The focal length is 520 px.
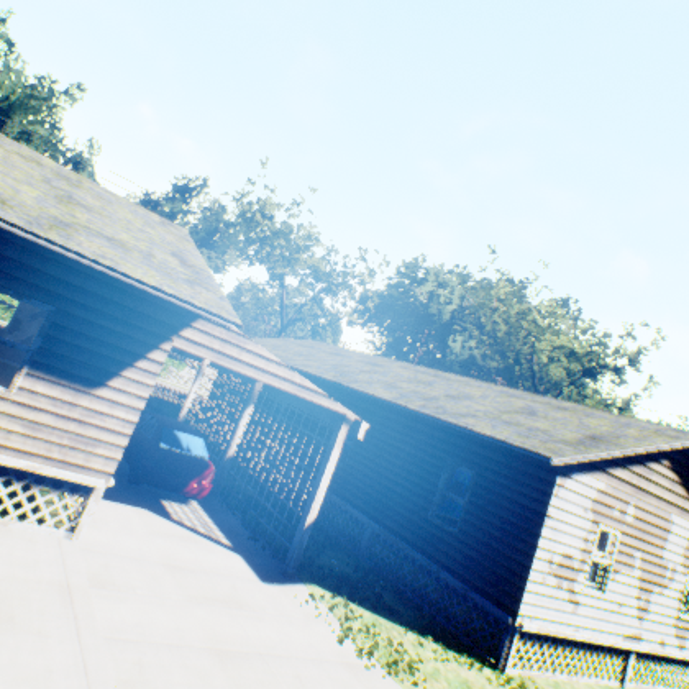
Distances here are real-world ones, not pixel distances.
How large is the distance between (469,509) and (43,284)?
36.2ft

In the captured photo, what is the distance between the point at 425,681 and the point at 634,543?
295 inches

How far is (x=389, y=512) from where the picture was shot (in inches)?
629

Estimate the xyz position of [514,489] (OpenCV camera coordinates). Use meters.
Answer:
(3.95, 3.31, 13.25)

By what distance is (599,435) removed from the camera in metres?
13.8

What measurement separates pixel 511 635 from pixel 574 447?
4205 millimetres

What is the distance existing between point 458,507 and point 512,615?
1364 centimetres

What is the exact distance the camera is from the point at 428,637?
1226 cm

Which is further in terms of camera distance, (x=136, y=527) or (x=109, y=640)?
(x=136, y=527)

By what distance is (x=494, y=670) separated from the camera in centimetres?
1225

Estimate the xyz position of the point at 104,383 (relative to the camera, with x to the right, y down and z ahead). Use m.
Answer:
(-4.30, 0.64, 9.25)

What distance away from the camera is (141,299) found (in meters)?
9.39

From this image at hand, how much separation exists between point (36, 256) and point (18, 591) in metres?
4.91

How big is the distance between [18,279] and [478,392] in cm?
1448

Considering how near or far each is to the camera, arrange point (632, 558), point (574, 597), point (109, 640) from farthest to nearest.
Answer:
point (632, 558), point (574, 597), point (109, 640)

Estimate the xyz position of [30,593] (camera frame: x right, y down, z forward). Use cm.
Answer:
(-428, 331, 737)

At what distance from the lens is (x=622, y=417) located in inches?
657

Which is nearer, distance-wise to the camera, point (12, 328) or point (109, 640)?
point (109, 640)

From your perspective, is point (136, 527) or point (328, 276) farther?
point (328, 276)

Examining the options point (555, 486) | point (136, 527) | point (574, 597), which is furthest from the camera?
point (574, 597)

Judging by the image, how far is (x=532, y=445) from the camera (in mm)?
12099

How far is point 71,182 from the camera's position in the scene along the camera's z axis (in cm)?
1148

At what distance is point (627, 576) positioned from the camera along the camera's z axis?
1465cm
